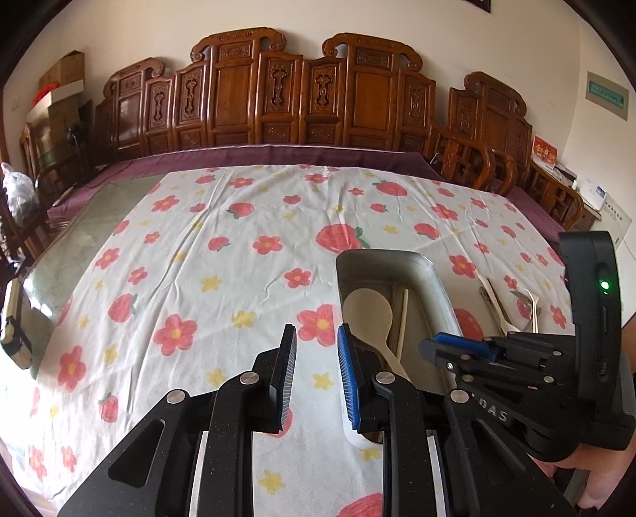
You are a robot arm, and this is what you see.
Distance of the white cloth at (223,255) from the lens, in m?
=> 0.341 metres
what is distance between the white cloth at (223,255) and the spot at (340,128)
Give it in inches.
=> 40.8 inches
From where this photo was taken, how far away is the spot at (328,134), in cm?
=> 109.1 centimetres
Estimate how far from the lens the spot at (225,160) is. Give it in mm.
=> 907 millimetres
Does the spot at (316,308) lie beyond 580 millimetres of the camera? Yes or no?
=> no
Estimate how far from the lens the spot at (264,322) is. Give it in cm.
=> 26.7 centimetres
